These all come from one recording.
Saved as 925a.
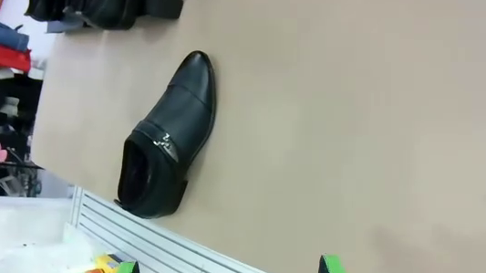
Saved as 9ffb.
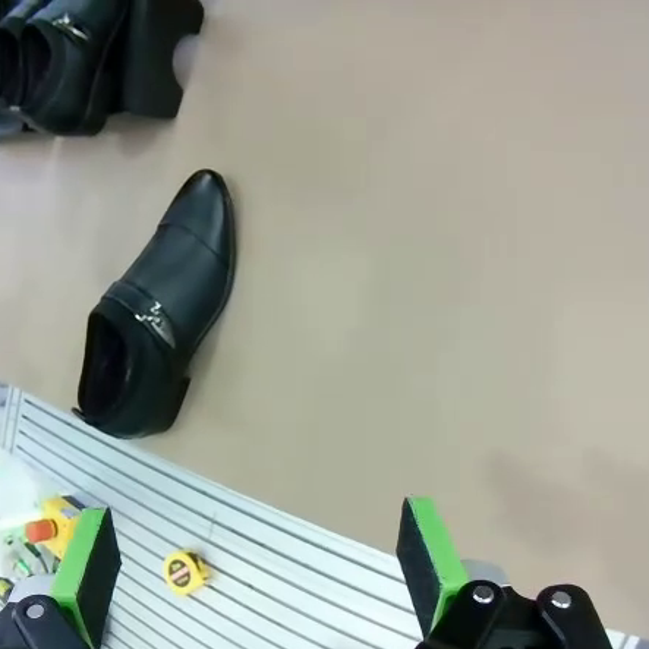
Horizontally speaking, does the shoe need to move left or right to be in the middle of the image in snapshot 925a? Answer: right
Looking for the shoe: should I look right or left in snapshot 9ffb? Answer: left
